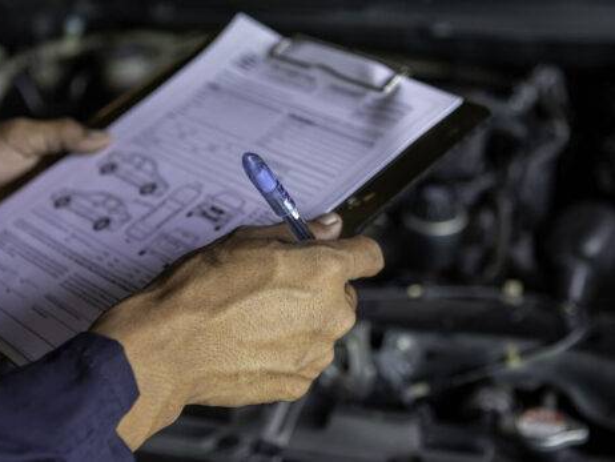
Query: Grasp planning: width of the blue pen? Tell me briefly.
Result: For the blue pen, the width is 0.013 meters.
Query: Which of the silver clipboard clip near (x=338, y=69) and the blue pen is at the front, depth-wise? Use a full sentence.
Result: Of the silver clipboard clip near (x=338, y=69) and the blue pen, the lower depth value goes to the blue pen.
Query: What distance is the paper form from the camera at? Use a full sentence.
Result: In this image, the depth of the paper form is roughly 0.908 meters.
